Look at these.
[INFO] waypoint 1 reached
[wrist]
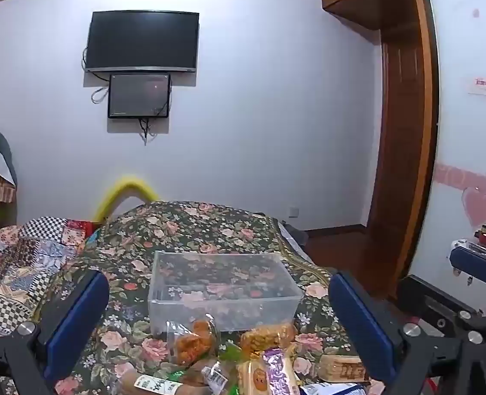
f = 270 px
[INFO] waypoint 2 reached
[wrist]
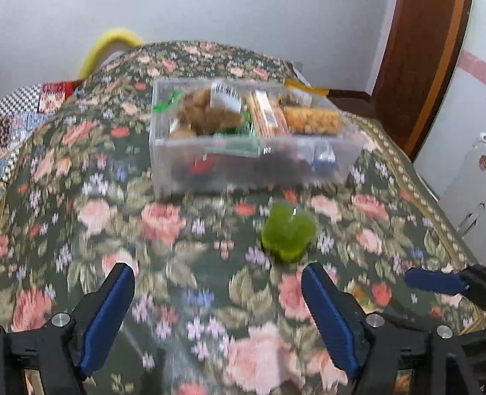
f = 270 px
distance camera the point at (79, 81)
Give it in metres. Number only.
0.81
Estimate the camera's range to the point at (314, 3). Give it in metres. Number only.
1.46
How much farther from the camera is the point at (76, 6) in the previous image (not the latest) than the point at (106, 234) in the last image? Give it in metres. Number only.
0.95
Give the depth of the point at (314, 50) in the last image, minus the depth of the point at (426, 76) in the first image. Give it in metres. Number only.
0.71
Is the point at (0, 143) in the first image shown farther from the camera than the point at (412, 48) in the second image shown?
no
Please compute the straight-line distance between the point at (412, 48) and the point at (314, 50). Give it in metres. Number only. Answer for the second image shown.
0.84
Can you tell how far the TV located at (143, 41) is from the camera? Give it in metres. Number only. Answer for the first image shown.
1.39
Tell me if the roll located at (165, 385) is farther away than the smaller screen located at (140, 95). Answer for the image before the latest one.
no
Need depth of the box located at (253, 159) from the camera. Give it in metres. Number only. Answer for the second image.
0.28
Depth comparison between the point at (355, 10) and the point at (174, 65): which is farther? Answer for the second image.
point at (355, 10)
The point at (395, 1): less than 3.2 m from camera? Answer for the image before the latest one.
yes
